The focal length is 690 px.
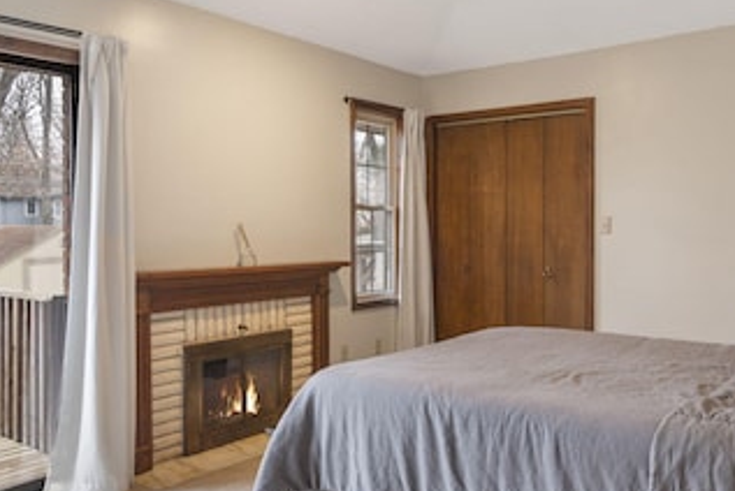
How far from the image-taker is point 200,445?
3.87 m

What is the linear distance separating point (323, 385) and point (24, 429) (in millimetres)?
2273

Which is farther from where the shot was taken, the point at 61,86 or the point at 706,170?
the point at 706,170

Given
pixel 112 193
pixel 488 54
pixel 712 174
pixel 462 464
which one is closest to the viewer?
pixel 462 464

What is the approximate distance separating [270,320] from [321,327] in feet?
1.44

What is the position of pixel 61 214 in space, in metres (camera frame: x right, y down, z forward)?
(-1.57, -0.16, 3.51)

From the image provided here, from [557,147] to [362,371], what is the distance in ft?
9.23

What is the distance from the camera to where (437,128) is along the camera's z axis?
17.8 ft

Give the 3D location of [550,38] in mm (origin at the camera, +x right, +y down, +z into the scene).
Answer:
(1212, -1379, 4595)

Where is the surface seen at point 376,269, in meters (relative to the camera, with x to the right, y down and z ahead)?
(0.07, 0.19, 5.37)

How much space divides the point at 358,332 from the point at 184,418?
1594 millimetres

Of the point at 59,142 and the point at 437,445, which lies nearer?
the point at 437,445

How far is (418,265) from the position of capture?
17.4ft

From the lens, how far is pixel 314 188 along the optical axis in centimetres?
468

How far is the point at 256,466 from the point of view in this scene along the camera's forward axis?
370 cm

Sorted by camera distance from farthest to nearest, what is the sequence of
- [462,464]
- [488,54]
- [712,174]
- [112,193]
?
[488,54], [712,174], [112,193], [462,464]

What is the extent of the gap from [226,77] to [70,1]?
38.4 inches

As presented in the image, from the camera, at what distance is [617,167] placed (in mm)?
4516

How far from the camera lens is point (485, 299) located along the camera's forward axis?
17.2 feet

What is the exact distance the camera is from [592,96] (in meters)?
4.61

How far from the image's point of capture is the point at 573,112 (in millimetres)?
4698

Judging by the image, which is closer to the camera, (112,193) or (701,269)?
(112,193)

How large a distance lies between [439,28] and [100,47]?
2358mm
